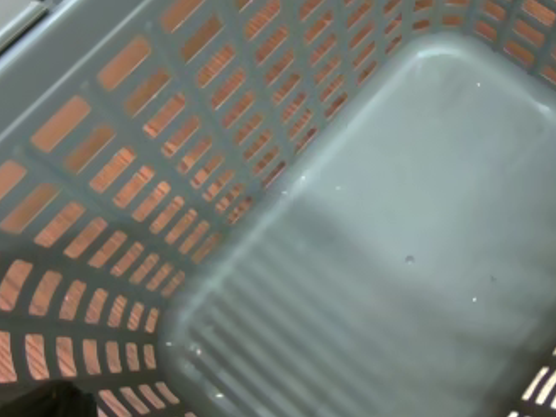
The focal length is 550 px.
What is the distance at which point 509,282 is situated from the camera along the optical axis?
33.8 cm

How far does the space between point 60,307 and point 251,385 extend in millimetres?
133

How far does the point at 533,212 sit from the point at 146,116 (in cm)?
25.3

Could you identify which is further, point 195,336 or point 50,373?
point 195,336

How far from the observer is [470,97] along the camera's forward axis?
0.379 metres

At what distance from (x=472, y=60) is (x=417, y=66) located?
40 mm

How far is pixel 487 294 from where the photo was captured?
0.338 metres

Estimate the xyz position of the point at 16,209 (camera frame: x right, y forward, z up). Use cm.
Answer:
(-9.4, 21.3, 0.0)

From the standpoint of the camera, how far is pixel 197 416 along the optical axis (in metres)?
0.346

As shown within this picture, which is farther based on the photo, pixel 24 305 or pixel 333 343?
pixel 333 343

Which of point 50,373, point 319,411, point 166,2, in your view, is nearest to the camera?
point 166,2

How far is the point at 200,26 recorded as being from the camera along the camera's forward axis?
0.741ft

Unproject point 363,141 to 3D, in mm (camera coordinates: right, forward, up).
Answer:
(60, 381, 47)

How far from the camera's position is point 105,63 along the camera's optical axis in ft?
0.645

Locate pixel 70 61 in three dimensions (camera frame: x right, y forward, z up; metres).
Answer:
(-0.066, 0.187, 0.047)

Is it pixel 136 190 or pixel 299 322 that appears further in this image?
pixel 299 322

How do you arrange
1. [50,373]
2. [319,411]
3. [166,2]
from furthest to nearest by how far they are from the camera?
[319,411]
[50,373]
[166,2]

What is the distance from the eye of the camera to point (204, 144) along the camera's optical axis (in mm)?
290

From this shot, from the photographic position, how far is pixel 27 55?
174 millimetres

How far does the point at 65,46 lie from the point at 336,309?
230 mm

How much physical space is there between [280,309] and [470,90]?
0.202 metres

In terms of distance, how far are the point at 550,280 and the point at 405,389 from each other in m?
0.116

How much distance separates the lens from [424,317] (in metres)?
0.341
